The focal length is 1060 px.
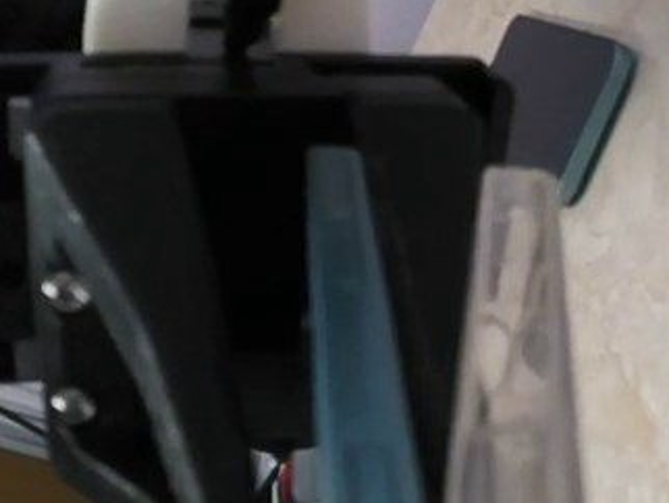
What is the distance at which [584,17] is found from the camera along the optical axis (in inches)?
18.10

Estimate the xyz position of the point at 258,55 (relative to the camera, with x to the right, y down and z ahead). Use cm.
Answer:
(-1.4, -3.6, 19.4)

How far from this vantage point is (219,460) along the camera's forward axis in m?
0.118

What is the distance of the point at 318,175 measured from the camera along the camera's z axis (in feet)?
0.495

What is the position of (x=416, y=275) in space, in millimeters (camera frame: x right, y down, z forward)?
(11, 3, 140)

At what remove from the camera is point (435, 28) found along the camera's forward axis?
685mm

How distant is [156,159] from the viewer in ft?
0.482

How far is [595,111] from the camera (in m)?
0.399

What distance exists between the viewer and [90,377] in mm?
165

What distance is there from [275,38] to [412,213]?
73 millimetres

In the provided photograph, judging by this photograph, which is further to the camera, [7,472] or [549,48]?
[7,472]

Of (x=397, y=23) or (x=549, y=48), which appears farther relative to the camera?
(x=397, y=23)

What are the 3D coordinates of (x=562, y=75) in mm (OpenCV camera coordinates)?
(96, -75, 442)

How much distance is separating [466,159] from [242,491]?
66mm

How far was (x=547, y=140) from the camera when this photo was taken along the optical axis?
43.5cm

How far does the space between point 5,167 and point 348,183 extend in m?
0.066

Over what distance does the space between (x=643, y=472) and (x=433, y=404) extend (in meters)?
0.210

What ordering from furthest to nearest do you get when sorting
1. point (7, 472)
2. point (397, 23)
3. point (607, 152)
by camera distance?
point (7, 472) → point (397, 23) → point (607, 152)

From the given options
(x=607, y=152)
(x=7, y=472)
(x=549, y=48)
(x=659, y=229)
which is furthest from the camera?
(x=7, y=472)

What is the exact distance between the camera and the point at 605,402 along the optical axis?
34.7 cm

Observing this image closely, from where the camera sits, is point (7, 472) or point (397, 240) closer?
point (397, 240)

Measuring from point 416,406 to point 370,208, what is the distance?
32mm

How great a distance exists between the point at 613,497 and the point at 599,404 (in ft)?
0.123
